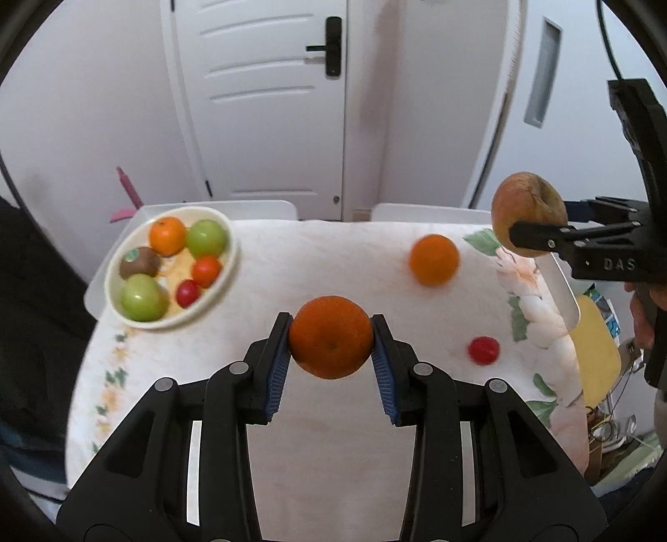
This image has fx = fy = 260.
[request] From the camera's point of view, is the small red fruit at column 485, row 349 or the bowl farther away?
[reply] the bowl
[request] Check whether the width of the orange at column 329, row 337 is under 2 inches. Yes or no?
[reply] yes
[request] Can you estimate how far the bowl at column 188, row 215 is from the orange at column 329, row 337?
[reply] 13 inches
